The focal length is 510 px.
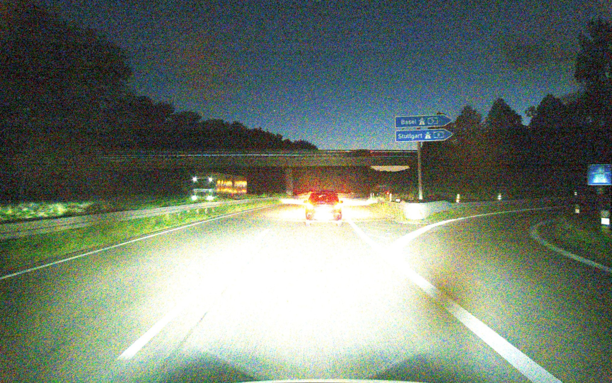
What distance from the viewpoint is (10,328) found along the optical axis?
5.50 meters

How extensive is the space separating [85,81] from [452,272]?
4677cm

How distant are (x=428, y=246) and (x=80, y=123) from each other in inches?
1379

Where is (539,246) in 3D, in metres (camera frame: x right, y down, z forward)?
(6.89, 1.66, 15.51)

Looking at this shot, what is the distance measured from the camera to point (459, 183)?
50228mm

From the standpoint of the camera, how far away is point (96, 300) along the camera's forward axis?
706 cm

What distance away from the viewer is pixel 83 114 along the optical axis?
1574 inches

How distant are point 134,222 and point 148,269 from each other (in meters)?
9.09

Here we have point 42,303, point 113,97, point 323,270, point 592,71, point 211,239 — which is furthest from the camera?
point 592,71

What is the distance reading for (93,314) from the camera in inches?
246

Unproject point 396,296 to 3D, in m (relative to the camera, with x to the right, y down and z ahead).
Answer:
(1.26, 1.52, 7.61)

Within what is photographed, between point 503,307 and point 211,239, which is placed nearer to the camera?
point 503,307

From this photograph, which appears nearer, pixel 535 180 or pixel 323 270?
pixel 323 270

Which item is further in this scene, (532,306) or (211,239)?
(211,239)

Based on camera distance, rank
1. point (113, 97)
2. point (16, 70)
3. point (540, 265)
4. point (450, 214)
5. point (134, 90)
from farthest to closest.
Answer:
point (134, 90) → point (113, 97) → point (16, 70) → point (450, 214) → point (540, 265)

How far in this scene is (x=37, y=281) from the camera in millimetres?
8325

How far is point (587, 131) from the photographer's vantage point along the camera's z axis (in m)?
68.0

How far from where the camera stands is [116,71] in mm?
57427

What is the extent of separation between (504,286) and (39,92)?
3805cm

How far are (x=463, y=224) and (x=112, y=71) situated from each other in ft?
132

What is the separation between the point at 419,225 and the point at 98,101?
38.4 meters

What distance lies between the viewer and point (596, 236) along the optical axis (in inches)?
617

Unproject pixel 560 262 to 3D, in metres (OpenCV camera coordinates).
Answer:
(5.77, 1.62, 11.88)
